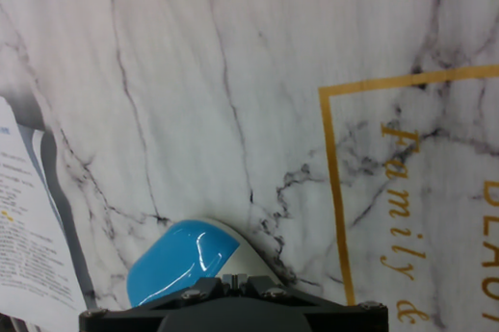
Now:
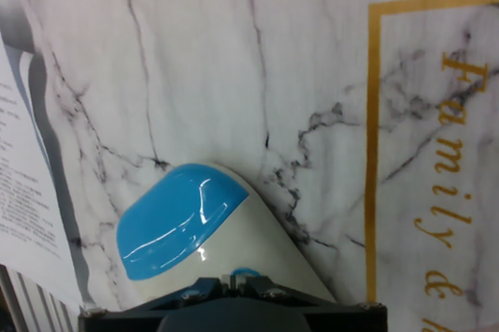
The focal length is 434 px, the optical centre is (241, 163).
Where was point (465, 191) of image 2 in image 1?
[417, 231]
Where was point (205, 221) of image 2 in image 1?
[205, 269]
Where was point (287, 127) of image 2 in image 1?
[266, 185]
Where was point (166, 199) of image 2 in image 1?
[168, 252]
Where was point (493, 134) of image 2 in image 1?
[431, 185]
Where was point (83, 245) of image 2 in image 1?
[97, 297]
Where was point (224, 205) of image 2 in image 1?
[219, 255]
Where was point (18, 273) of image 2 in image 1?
[37, 327]
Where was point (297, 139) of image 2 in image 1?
[276, 194]
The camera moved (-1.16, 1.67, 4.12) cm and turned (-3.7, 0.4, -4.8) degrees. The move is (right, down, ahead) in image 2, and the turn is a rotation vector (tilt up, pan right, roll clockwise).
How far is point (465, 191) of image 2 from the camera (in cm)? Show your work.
Match in image 1: (417, 231)
Lens distortion: small
Without the rotation = (417, 231) rotated by (3.7, -0.4, 4.8) degrees = (407, 217)
Parallax in x = 407 - 465 = -58 px
Pixels from centre = 407 - 241 = 166 px
Depth = (focal length * move right - pixels from centre * move ahead) / parallax = (434 * (-1.16) - 166 * 4.12) / (-58) = (-503.44 - 683.92) / (-58) = -1187.36 / (-58) = 20.5 cm
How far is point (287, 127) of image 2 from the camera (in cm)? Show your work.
Match in image 1: (266, 185)
Lens distortion: small
Without the rotation = (266, 185) rotated by (3.7, -0.4, 4.8) degrees = (262, 159)
Parallax in y = 159 - 127 = 32 px
Pixels from centre = 159 - 163 = -4 px
Depth = (focal length * move down - pixels from centre * move ahead) / parallax = (434 * 1.67 - (-4) * 4.12) / 32 = (724.78 - (-16.48)) / 32 = 741.26 / 32 = 23.2 cm
